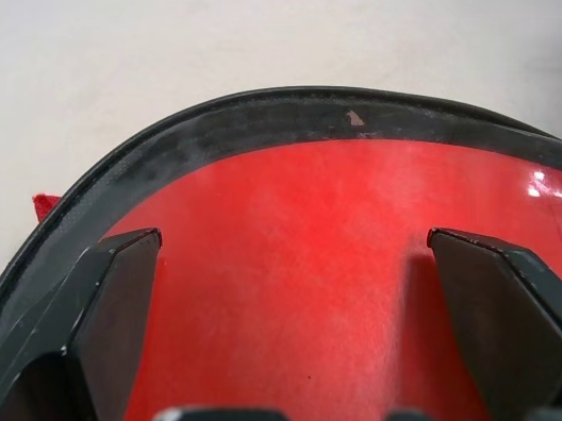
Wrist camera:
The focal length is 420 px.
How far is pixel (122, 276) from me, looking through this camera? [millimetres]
~75 mm
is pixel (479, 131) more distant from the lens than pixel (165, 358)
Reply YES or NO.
YES
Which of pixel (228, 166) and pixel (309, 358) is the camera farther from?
Pixel (228, 166)
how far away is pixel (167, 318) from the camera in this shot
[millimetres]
~100 mm
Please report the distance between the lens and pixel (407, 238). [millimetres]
~112 mm
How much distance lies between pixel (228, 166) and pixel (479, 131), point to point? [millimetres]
~80 mm
